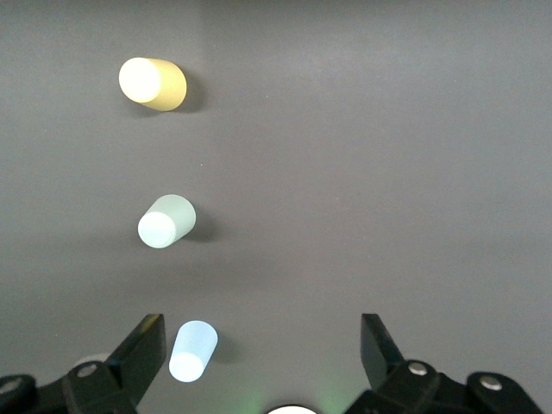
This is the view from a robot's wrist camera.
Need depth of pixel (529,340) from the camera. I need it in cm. Roughly 64.3 cm.
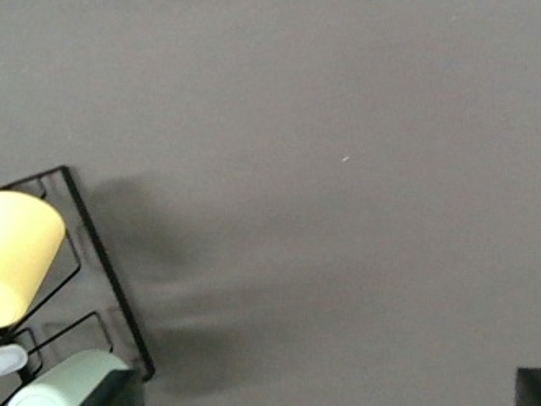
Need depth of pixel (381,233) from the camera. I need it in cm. Roughly 58.1 cm.
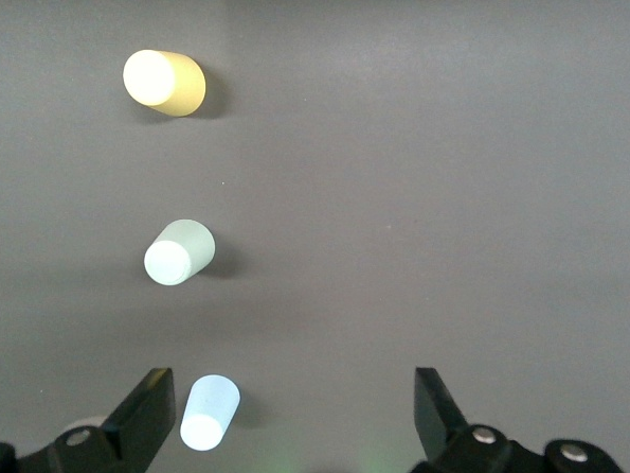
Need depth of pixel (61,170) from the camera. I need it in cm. Roughly 54.1 cm.
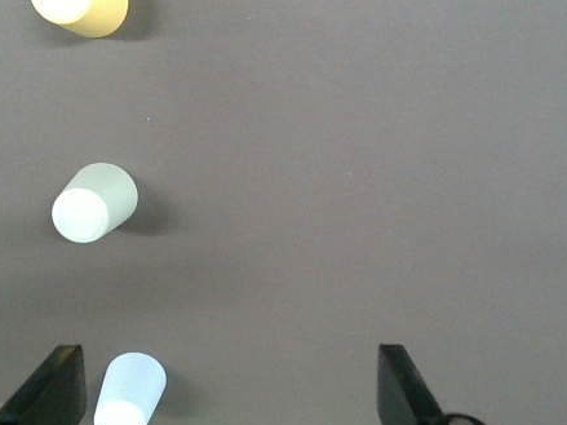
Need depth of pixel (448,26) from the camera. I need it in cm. Roughly 52.9 cm.
